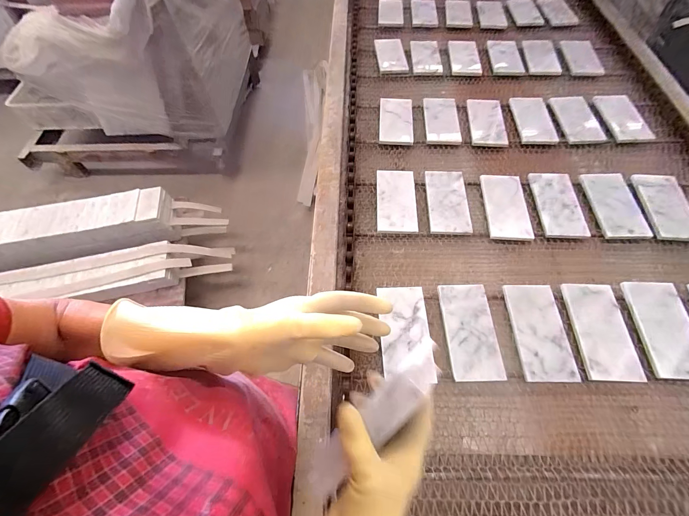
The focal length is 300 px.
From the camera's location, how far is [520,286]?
0.54 m

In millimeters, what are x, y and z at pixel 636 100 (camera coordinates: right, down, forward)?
(778, -421, 809)

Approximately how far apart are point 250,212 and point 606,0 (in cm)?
190.0

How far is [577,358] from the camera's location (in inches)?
19.43

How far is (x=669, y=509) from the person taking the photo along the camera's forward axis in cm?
40.6

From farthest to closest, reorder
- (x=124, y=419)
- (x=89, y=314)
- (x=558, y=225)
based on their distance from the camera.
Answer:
(x=558, y=225) → (x=89, y=314) → (x=124, y=419)

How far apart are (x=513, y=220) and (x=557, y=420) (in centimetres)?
35.0

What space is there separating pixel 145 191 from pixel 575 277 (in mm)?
1431

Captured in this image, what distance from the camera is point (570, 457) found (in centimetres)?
43.8

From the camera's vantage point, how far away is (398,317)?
19.77 inches

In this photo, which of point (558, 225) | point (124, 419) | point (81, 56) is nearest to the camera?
point (124, 419)

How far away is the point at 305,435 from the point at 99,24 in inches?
67.81

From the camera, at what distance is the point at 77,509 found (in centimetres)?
15.9

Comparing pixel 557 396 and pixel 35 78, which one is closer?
pixel 557 396

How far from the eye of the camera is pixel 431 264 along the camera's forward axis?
23.12 inches

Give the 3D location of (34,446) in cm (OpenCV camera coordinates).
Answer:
(-15.1, 9.2, 14.8)

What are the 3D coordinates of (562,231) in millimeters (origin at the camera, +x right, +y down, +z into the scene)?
(427, -52, 595)

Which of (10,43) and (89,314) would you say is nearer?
(89,314)

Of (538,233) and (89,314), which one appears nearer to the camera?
(89,314)

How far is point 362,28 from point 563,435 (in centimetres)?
124.0

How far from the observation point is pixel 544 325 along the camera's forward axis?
50.3 centimetres

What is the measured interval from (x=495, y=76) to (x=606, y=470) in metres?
0.94

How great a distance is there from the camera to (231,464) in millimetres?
219
